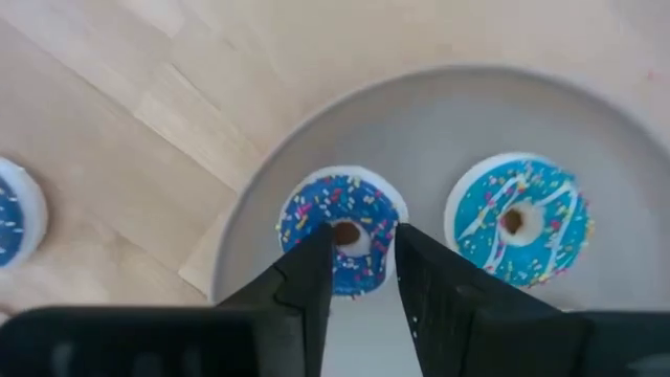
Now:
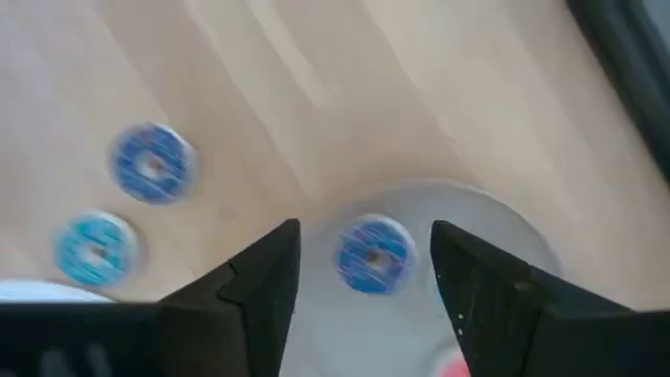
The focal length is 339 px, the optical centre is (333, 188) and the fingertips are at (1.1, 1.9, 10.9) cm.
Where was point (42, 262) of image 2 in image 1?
out of view
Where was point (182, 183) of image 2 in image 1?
[23, 231]
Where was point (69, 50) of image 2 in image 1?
out of view
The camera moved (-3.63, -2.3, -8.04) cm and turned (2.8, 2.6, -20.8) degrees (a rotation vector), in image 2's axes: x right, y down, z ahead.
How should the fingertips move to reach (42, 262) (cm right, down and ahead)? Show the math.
Match in image 1: out of view, so can't triangulate
Depth by eye: about 23.1 cm
Right of the camera: about -20.1 cm
Down from the camera: about 5.1 cm
From the fingertips = (right, down, depth) - fingertips = (-20.1, 5.1, 23.1) - (1.1, 1.9, 10.9) = (-21.2, 3.2, 12.2) cm
Would closing now pinch that exact spot? no
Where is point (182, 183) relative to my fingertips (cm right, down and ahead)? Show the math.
Match in image 1: (23, 231)
Lens distortion: small
With the camera's turn undone = (23, 231) rotated by (-2.8, -2.6, 20.8) degrees = (-4, 129)
Disparity in x = -4 - 182 = -186 px
Pixels from centre = -4 - 333 = -337 px
Depth = (focal length * move right - pixels from centre * move ahead) / disparity = (339 * (-3.63) - (-337) * (-8.04)) / (-186) = (-1230.57 - 2709.48) / (-186) = -3940.05 / (-186) = 21.2 cm
Right of the camera = (x - centre x) * depth / focal length = (182 - 333) * 21.2 / 339 = -9.4 cm
Down from the camera = (y - centre y) * depth / focal length = (183 - 188) * 21.2 / 339 = -0.3 cm
From the fingertips = (right, down, depth) - fingertips = (-9.4, -0.3, 21.2) - (1.1, 1.9, 10.9) = (-10.5, -2.2, 10.3) cm
Would closing now pinch that exact spot? no
